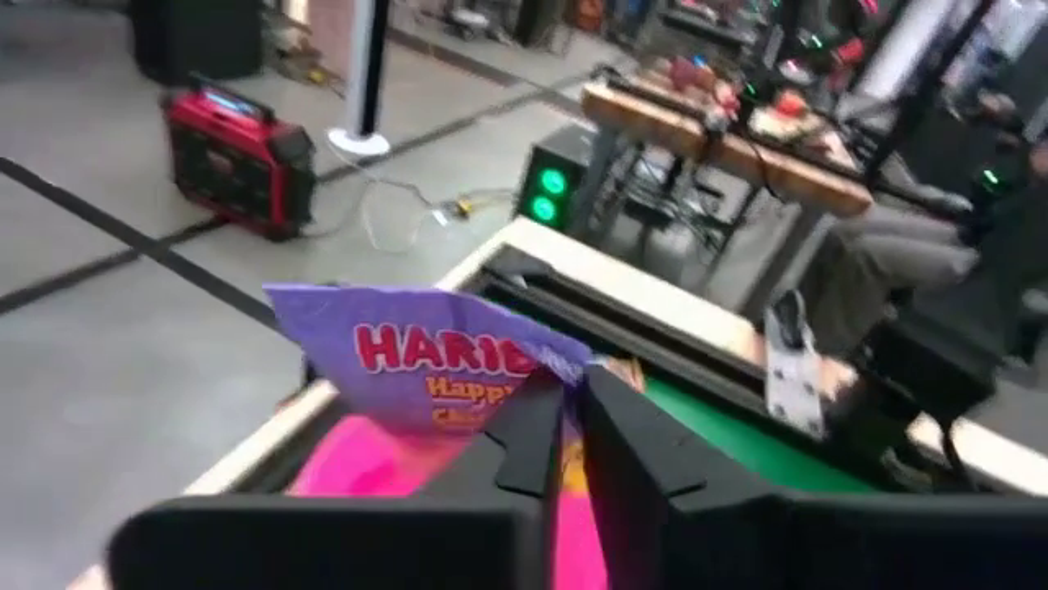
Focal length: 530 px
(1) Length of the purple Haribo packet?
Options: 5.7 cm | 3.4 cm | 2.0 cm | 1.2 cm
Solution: 5.7 cm
